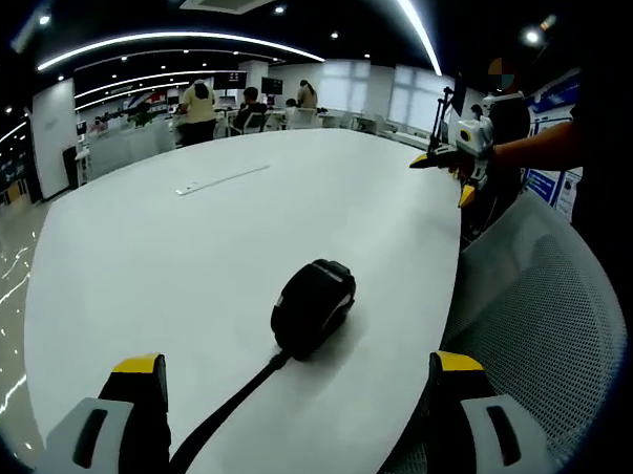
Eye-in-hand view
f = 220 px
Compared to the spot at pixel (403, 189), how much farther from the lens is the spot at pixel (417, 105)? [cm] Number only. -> 392
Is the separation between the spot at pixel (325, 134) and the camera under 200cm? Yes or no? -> Yes
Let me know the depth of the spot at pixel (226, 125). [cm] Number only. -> 307
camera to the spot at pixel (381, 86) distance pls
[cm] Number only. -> 486
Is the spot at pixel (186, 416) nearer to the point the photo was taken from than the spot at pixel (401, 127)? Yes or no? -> Yes
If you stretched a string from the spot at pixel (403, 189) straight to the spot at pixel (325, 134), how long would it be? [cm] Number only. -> 92
